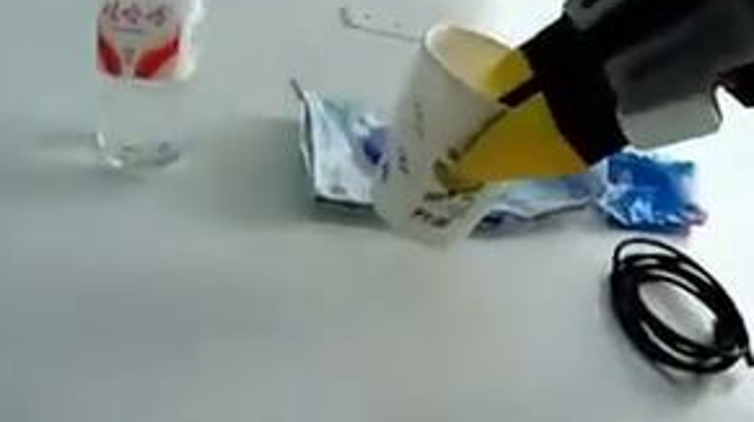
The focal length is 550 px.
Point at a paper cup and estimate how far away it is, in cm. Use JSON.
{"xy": [444, 110], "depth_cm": 19.9}
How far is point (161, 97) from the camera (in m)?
0.257
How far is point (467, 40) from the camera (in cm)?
21.9
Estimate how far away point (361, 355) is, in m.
0.237
